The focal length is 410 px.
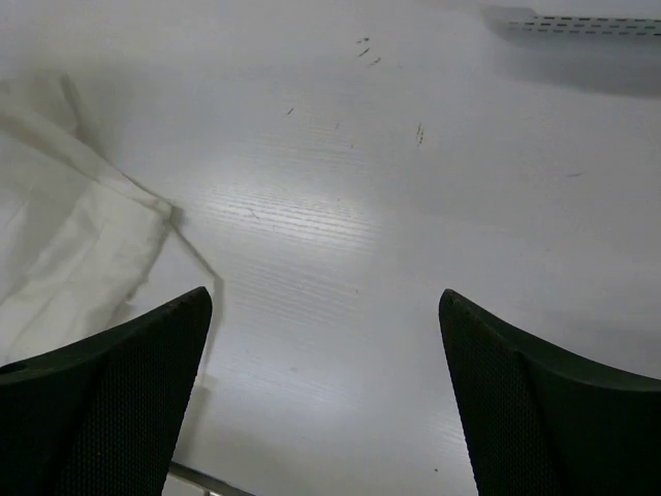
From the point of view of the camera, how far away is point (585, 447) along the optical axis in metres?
0.061

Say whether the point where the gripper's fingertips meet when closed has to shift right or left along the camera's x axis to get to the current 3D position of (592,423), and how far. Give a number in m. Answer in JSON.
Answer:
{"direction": "right", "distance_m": 0.042}

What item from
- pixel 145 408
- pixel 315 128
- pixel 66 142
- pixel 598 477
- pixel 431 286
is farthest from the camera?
pixel 66 142

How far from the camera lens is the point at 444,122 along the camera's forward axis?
326 millimetres

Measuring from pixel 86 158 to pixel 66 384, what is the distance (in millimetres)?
419

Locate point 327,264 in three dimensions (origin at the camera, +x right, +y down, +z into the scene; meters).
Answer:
(-0.010, 0.016, 0.347)

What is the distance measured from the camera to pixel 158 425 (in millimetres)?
106

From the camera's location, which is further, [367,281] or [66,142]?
[66,142]

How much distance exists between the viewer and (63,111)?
1.413 ft

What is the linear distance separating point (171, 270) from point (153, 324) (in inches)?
12.01

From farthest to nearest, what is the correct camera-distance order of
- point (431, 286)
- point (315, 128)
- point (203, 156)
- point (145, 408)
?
point (203, 156)
point (315, 128)
point (431, 286)
point (145, 408)

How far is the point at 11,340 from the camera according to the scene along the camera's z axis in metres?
0.439

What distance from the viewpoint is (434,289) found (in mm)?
323

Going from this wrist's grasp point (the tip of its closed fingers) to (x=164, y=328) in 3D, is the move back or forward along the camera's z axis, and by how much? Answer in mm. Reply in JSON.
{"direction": "back", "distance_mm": 39}

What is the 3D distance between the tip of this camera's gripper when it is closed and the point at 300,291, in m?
0.207

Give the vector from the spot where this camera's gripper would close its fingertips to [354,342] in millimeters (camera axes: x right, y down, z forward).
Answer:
(18, 62, 189)

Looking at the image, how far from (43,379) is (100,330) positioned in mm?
396

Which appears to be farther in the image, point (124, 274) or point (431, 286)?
point (124, 274)

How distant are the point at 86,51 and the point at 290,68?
23.9cm

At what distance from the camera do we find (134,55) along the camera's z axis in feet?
1.344

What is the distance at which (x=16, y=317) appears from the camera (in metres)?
0.438

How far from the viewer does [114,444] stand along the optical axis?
8.6 centimetres

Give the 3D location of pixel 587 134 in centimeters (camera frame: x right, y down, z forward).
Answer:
(18.4, -8.2, 29.8)

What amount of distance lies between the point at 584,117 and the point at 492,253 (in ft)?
0.398

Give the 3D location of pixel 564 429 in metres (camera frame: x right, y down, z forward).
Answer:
(0.037, 0.030, 0.065)

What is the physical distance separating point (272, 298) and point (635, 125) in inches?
12.31

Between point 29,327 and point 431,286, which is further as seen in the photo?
point 29,327
